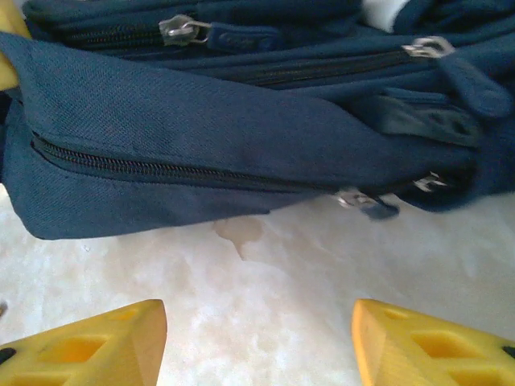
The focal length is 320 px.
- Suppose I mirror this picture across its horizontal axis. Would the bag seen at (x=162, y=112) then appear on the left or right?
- left
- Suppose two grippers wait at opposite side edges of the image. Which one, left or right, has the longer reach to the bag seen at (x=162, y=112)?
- right
